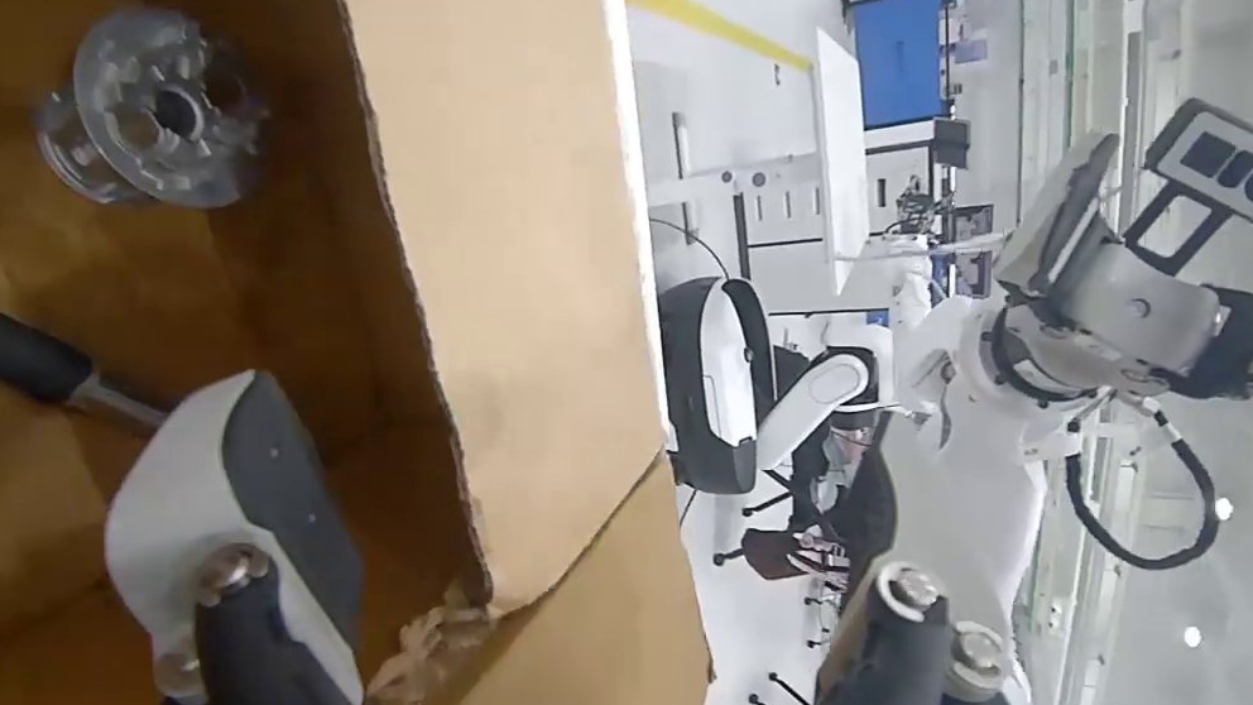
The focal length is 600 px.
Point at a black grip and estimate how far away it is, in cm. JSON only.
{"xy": [4, 349], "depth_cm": 17.6}
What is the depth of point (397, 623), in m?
0.16
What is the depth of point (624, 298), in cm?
21.5
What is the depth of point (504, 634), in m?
0.16
